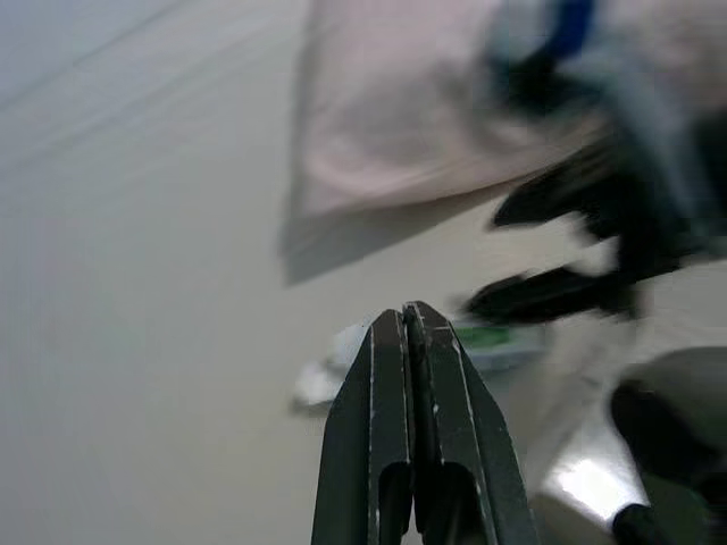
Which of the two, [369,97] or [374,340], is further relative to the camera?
[369,97]

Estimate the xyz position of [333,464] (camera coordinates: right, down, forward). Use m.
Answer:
(-0.005, 0.029, 0.069)

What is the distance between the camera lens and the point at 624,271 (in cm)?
21.1

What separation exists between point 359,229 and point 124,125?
399mm

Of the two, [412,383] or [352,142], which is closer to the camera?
[412,383]

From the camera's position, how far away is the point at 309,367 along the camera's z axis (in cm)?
34.0

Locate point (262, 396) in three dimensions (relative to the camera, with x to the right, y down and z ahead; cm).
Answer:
(-7.5, 9.0, 33.6)

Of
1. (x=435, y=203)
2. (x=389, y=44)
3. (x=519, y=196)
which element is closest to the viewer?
(x=519, y=196)

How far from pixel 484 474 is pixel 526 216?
233 mm

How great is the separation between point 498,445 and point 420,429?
12 mm

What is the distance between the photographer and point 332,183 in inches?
13.61

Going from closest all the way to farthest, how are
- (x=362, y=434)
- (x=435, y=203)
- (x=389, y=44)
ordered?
(x=362, y=434), (x=389, y=44), (x=435, y=203)

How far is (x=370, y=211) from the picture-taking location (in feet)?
1.336

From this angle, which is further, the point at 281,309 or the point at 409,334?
the point at 281,309

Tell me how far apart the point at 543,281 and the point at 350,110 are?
188 mm

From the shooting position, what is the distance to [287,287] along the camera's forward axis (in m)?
0.388

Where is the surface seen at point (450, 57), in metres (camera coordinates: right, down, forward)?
(0.058, -0.148, 0.319)

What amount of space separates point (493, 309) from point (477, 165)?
0.124m

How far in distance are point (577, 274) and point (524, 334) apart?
6.0 cm

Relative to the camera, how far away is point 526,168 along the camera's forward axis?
363 millimetres

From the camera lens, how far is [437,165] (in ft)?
1.150

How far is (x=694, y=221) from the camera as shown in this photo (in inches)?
7.22

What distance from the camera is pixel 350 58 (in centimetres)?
35.3
